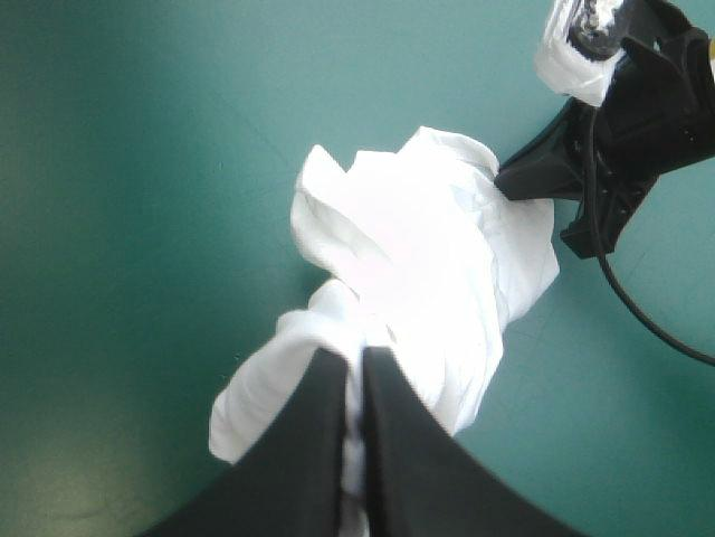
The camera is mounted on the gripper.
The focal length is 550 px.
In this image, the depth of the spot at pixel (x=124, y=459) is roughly 33.9 cm.
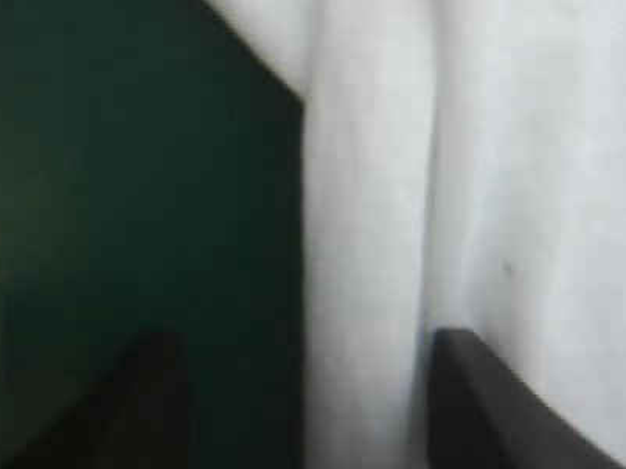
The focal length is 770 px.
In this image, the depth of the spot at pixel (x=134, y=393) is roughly 9.5 cm.
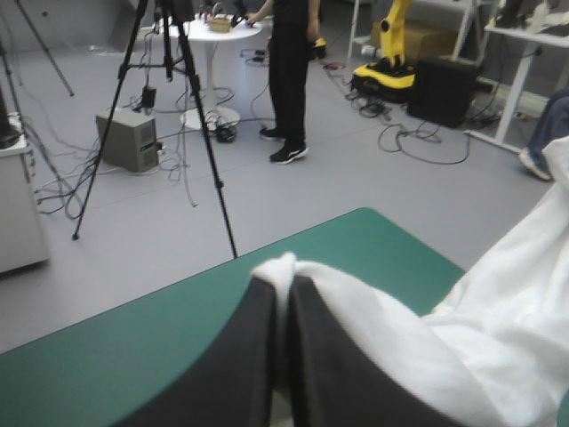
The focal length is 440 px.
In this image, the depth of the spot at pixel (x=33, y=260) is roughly 212.9 cm.
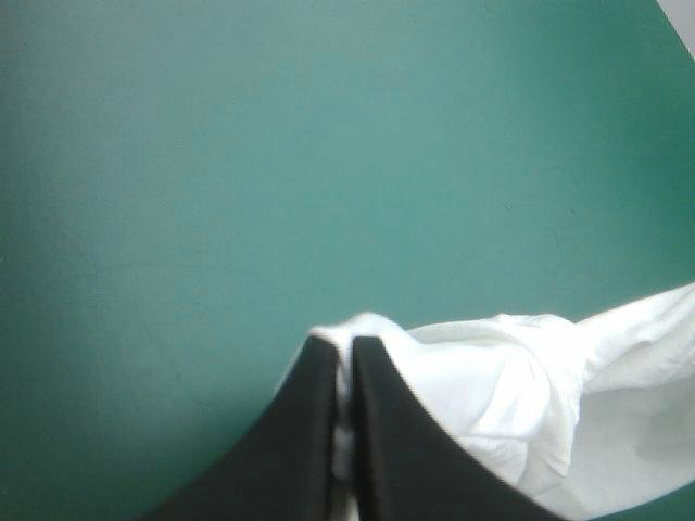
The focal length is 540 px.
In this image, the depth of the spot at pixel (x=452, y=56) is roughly 56.6 cm.
